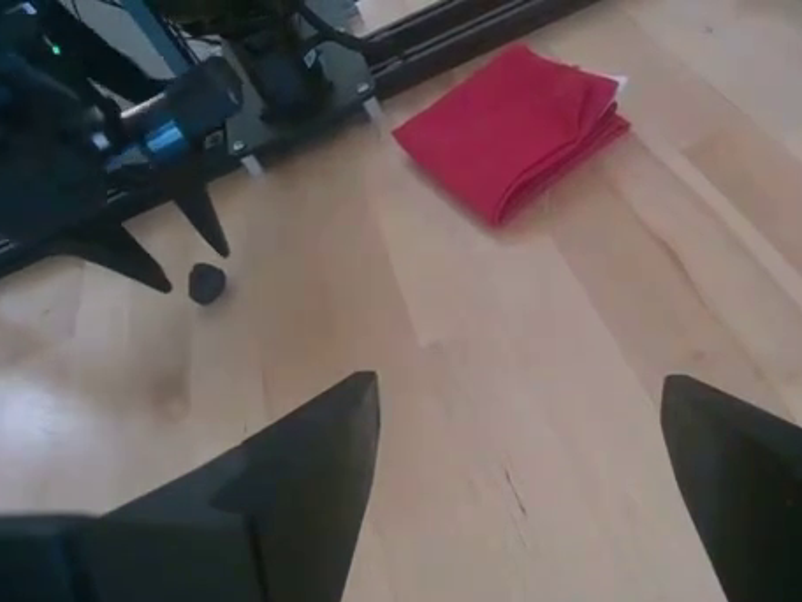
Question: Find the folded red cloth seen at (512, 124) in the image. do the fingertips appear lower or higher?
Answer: lower

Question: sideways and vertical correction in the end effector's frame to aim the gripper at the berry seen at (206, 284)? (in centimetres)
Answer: left by 18.8, then down by 5.9

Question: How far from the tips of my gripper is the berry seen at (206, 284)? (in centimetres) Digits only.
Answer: 33.6

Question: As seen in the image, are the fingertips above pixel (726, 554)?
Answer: yes

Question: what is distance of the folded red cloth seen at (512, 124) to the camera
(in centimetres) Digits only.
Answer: 36.6

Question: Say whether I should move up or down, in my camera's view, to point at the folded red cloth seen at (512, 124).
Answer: up

